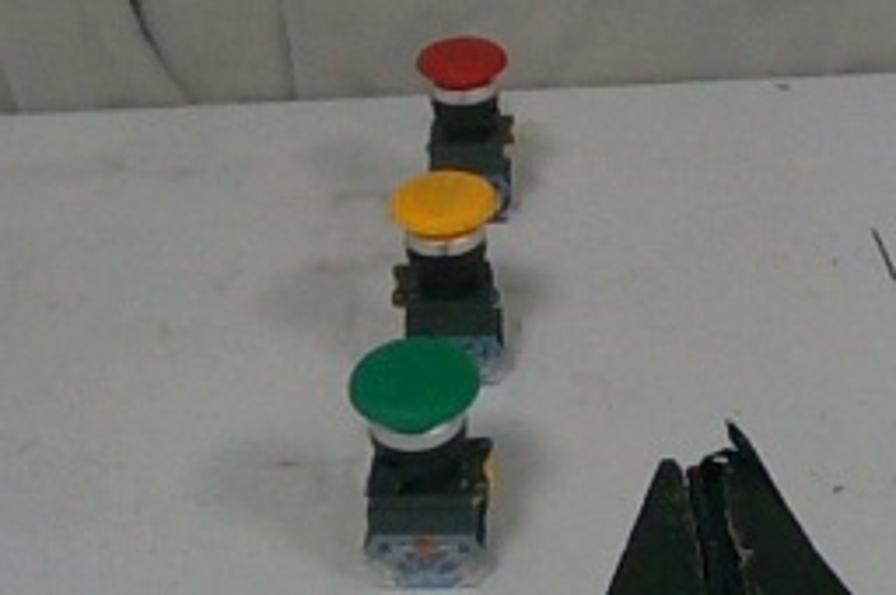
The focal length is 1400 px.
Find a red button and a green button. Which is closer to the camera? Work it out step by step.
Red button: pixel (467, 61), depth: about 58.1 cm
Green button: pixel (411, 383), depth: about 40.4 cm
Comparison: 40.4 < 58.1
Answer: green button
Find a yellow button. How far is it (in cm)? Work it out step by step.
Position in the image: (449, 201)
Edge pixels: (393, 206), (495, 206)
Span in the image = 495 - 393 = 102 px
Real span: about 3.6 cm
Depth = focal length * real span / span in the image = 1400 * 3.6 / 102 = 49.4 cm
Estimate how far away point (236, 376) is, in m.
0.525
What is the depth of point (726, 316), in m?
0.547
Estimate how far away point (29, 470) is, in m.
0.484
